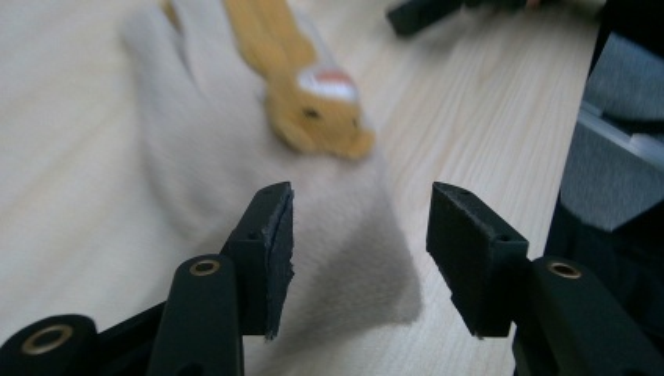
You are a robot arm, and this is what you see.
<question>Say how far the surface at (207, 94) is from the surface at (146, 321).</question>
<answer>They're about 0.141 m apart.</answer>
<question>Say how far the surface at (210, 32) is from the surface at (345, 293).</question>
<answer>They're about 0.162 m apart.</answer>
<question>Say how far the surface at (171, 238) is from the surface at (163, 201).</question>
<answer>They're about 0.018 m apart.</answer>
